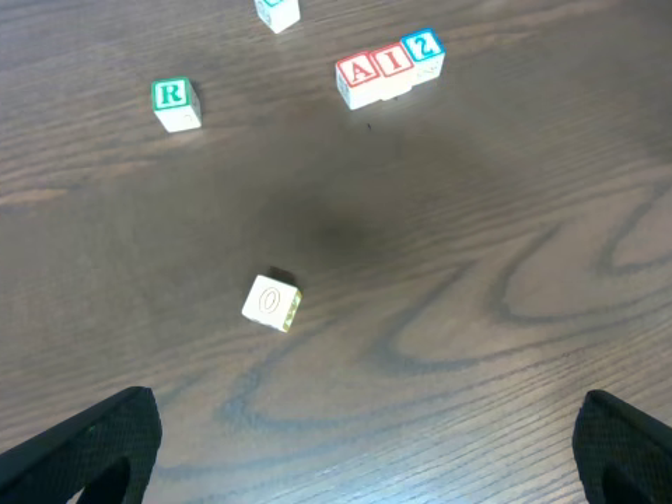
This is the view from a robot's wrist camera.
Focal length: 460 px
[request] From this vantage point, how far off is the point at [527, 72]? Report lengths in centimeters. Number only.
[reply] 40.4
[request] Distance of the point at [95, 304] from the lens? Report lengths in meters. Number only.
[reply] 0.356
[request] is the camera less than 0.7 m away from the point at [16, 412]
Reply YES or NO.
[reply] YES.
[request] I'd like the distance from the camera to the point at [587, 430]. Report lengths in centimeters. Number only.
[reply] 8.8
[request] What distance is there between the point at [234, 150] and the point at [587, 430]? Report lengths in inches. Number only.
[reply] 14.0
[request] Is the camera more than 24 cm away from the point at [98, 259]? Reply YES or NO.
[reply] YES.
